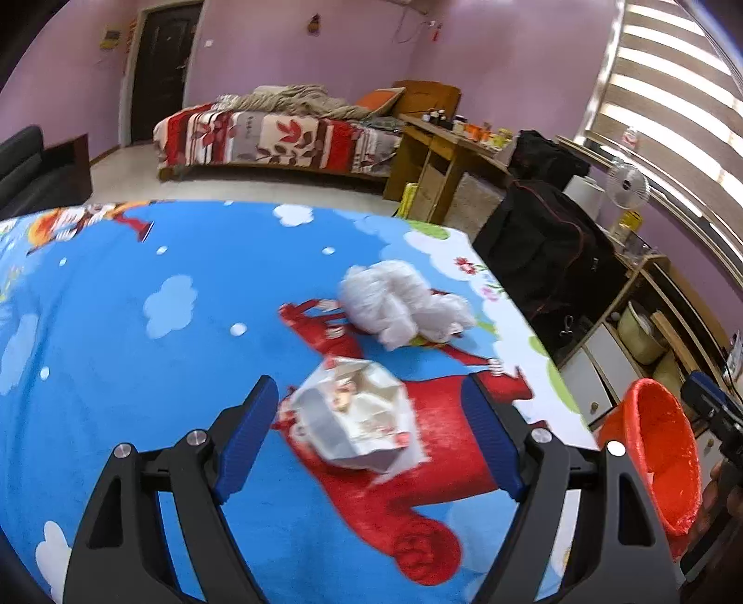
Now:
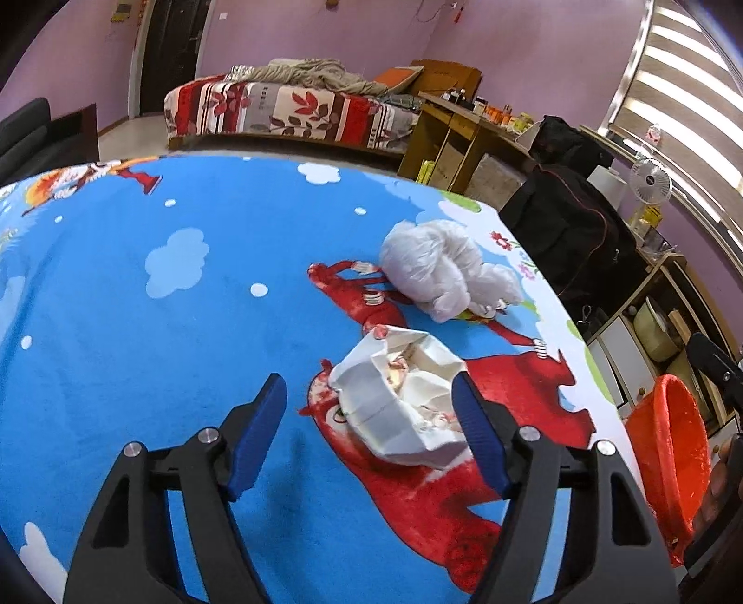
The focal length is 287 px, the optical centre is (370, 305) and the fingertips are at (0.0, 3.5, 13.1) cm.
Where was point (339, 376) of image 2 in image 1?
[297, 399]
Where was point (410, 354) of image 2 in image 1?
[359, 379]
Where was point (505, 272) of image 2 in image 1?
[454, 301]
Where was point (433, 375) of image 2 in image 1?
[375, 396]
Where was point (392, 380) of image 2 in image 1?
[339, 401]
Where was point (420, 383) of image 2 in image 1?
[362, 403]
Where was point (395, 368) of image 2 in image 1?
[343, 391]
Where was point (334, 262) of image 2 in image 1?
[302, 301]
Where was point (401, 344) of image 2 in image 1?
[349, 371]
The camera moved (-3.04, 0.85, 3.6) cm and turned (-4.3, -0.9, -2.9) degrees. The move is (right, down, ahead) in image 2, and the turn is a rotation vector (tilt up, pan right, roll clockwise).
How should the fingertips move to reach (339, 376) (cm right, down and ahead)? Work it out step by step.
Match in image 1: (297, 399)
Lens distortion: too large to triangulate
Estimated depth ≈ 13.6 cm
Right of the camera = (x - centre x) * depth / focal length = (339 - 370) * 13.6 / 287 = -1.5 cm
Down from the camera = (y - centre y) * depth / focal length = (376 - 305) * 13.6 / 287 = 3.4 cm
Offset = (right, down, depth) - fingertips = (-1.5, 3.4, 13.6) - (0.0, 3.5, 13.1) = (-1.5, -0.1, 0.5) cm
Between the fingers? maybe
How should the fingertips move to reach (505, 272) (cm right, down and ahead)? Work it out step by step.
Match in image 1: (454, 301)
Lens distortion: too large to triangulate
Estimated depth ≈ 21.9 cm
Right of the camera ≈ 11.2 cm
Down from the camera ≈ -2.7 cm
Offset = (right, down, depth) - fingertips = (11.2, -2.7, 21.9) - (0.0, 3.5, 13.1) = (11.2, -6.2, 8.8) cm
Between the fingers? no
